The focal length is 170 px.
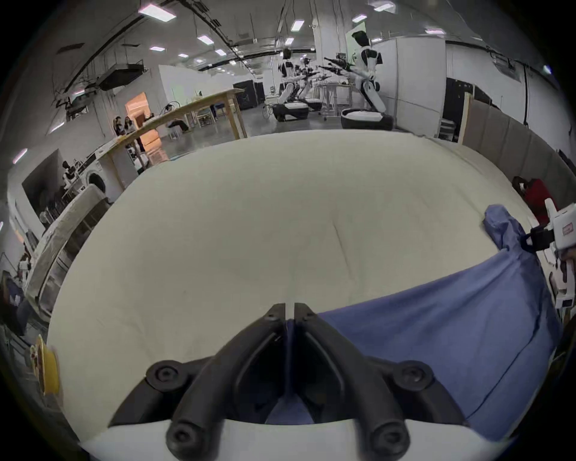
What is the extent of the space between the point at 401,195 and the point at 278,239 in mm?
260

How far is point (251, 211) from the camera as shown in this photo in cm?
30.0

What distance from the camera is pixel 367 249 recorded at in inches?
8.46

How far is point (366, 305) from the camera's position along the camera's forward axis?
143mm

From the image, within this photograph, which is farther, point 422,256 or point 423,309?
point 422,256

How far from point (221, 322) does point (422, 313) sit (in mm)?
216

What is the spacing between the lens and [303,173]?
15.02 inches

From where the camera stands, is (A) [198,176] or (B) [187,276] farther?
(A) [198,176]

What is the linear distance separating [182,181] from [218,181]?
16.2 centimetres

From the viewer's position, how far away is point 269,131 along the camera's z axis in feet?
8.380

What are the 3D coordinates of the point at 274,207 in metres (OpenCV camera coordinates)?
(-0.025, -0.042, 0.300)

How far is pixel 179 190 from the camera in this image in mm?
420

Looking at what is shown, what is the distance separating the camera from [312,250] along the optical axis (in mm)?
225

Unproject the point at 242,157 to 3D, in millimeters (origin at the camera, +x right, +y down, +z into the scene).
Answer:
(-151, -242, 512)

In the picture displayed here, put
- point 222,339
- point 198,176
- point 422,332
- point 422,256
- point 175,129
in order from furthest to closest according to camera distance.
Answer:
point 175,129 > point 198,176 > point 422,256 > point 222,339 > point 422,332

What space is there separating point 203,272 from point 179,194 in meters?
0.298

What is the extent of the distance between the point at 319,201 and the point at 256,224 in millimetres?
118

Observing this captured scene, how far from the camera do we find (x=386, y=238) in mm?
223

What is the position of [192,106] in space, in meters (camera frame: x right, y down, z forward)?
(-0.783, -1.025, 1.007)

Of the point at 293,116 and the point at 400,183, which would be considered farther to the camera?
the point at 293,116

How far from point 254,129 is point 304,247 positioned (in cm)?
334.2

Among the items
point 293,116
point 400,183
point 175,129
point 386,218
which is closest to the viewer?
point 386,218

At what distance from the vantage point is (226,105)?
1.120m
